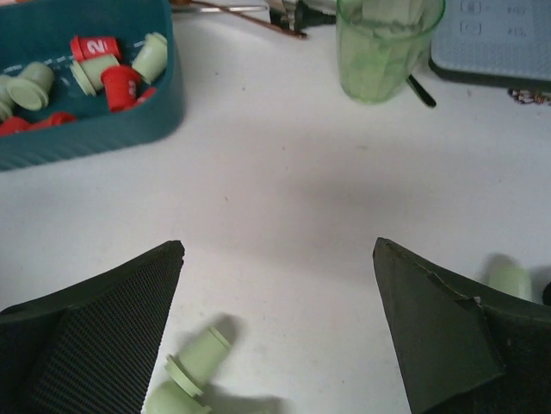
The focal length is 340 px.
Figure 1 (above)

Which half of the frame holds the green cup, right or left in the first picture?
left
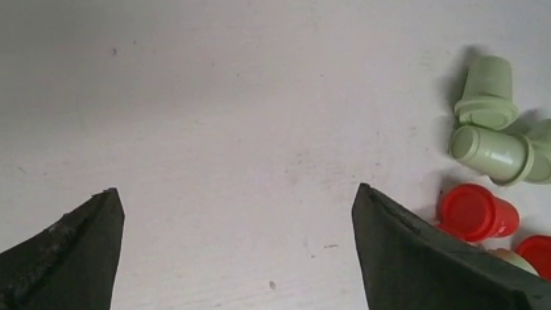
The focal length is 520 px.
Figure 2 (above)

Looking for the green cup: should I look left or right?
right
